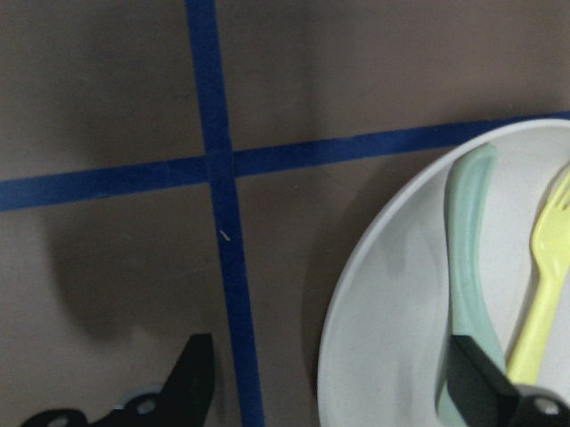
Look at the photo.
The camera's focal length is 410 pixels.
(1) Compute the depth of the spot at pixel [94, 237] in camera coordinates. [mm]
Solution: 149
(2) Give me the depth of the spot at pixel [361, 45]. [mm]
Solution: 167
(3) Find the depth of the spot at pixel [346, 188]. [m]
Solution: 0.179
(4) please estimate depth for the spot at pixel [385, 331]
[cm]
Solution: 19.8
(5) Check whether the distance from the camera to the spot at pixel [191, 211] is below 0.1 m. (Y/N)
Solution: N.
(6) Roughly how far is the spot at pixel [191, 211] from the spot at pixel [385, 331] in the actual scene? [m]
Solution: 0.109
